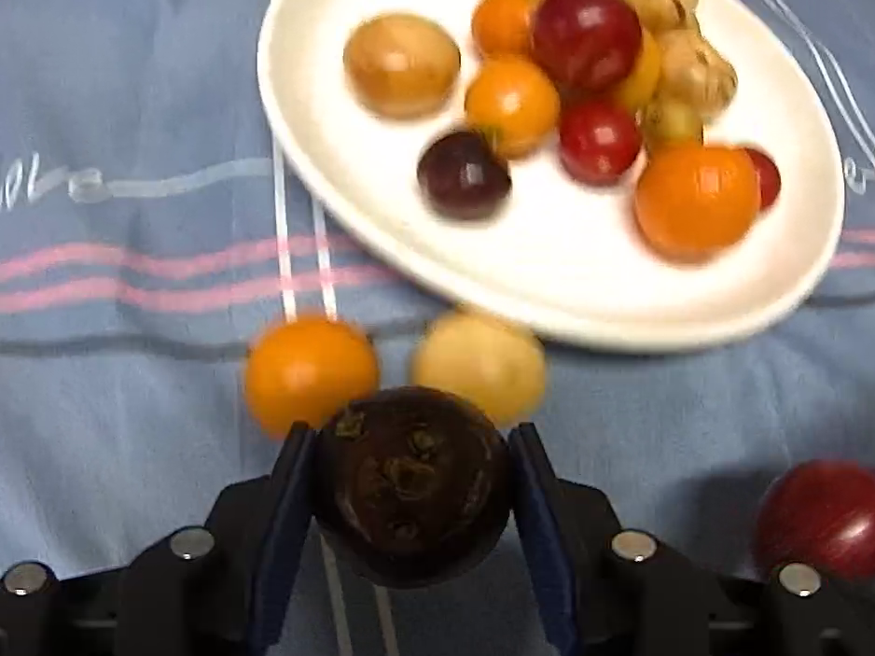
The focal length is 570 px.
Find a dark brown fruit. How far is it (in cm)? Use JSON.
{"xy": [412, 470], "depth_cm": 10.5}
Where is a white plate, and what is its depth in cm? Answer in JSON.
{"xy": [562, 264], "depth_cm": 19.3}
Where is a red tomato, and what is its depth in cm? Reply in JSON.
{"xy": [599, 133], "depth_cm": 19.2}
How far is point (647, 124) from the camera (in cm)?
20.8
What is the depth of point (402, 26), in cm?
19.7
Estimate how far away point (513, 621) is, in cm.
14.8
